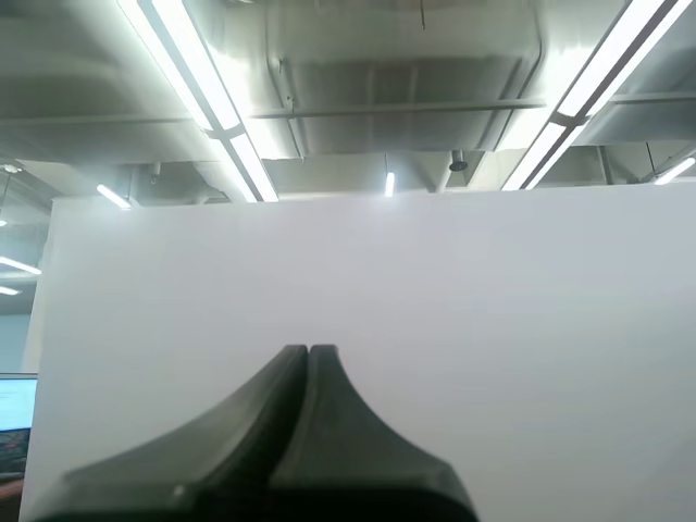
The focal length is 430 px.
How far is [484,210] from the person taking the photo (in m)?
0.664

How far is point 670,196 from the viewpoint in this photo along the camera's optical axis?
26.05 inches

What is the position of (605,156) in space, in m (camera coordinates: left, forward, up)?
(-2.659, 4.469, 1.110)

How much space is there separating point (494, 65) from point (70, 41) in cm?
218.3

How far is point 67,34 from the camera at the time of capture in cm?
207.2

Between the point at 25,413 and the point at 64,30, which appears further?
the point at 25,413

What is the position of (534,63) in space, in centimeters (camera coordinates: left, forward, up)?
(-94.7, 222.3, 104.2)

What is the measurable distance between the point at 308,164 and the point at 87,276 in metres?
3.400

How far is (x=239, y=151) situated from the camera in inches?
102.95

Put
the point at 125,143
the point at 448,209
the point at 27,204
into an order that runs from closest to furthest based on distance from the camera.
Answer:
the point at 448,209
the point at 125,143
the point at 27,204

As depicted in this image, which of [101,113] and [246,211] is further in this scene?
[101,113]

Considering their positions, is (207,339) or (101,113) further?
(101,113)

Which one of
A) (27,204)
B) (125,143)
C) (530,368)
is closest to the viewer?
(530,368)

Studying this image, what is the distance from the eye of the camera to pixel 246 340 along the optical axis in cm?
62.4

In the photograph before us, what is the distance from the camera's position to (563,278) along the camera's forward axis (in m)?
0.633

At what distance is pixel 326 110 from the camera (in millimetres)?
2571

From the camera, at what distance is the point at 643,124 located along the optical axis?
8.825 ft

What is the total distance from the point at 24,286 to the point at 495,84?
5.044 meters

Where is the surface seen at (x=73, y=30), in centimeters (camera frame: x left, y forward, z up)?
(138.8, 205.9, 112.7)

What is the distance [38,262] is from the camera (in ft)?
14.208

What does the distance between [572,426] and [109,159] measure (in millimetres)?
3376

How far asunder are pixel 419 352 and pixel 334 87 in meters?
2.120

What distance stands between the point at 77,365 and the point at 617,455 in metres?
0.775
